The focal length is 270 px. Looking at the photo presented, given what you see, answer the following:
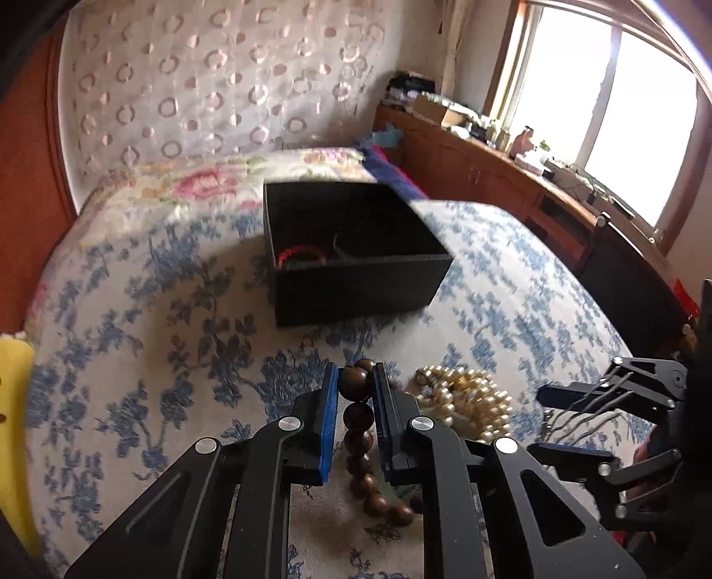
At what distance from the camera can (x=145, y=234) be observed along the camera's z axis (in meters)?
0.23

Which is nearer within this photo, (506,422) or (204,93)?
(506,422)

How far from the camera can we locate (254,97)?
1.38 metres

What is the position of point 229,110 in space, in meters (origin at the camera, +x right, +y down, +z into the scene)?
(-0.855, -1.302, 1.370)

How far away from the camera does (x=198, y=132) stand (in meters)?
1.37

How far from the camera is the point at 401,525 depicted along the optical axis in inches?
4.39

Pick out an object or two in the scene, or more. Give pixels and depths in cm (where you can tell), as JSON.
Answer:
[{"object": "patterned curtain", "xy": [200, 88]}, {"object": "blue floral cover", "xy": [132, 333], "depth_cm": 15.6}, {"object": "black open box", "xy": [352, 249], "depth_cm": 25.8}, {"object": "brown wooden bead bracelet", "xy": [358, 413]}, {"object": "red-green bracelet", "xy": [302, 258]}]

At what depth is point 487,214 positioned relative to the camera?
1.317 ft

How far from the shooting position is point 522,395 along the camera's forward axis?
0.18 metres

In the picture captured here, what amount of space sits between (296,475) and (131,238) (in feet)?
0.99

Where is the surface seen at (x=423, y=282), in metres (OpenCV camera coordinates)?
(0.050, -0.015, 0.196)

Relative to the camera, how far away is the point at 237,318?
186 millimetres

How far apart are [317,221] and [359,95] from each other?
2.06m

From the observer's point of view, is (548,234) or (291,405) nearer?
(291,405)

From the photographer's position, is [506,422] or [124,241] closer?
[506,422]

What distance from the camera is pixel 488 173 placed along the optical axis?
47.92 inches

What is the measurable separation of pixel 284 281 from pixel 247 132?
6.510ft

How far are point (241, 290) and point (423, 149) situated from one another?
177.8 centimetres
